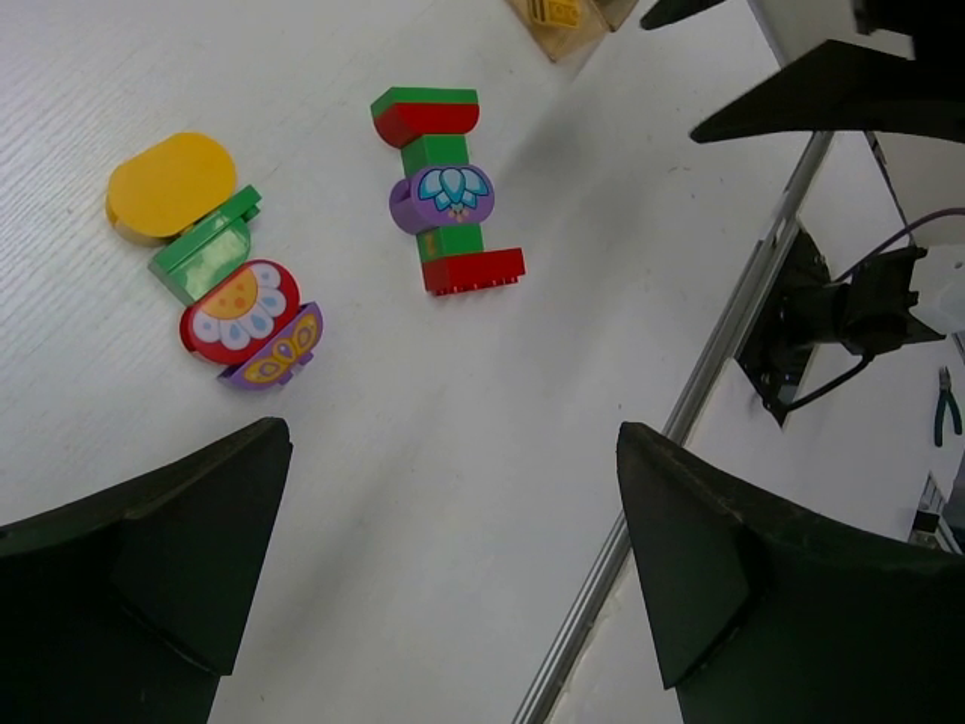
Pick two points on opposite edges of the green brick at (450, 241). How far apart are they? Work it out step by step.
True size ≈ 4.2 cm
Endpoints: (419, 247), (482, 235)
Apparent size = √((482 − 419)² + (247 − 235)²) = 64 px
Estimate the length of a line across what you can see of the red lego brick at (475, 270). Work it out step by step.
True size ≈ 7.1 cm
Endpoints: (424, 279), (523, 263)
Apparent size = √((523 − 424)² + (279 − 263)²) = 100 px
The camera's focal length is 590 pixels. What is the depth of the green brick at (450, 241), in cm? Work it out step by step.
Distance from the camera = focal length × true size / apparent size = 590 × 4.2 / 64 = 38.7 cm
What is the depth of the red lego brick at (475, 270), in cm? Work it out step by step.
Distance from the camera = focal length × true size / apparent size = 590 × 7.1 / 100 = 41.9 cm
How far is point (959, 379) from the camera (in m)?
0.942
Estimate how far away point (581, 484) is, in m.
0.488
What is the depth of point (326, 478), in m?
0.368
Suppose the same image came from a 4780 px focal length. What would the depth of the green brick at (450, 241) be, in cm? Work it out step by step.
Distance from the camera = focal length × true size / apparent size = 4780 × 4.2 / 64 = 313.7 cm
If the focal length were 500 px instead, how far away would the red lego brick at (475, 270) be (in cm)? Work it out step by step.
Distance from the camera = focal length × true size / apparent size = 500 × 7.1 / 100 = 35.5 cm
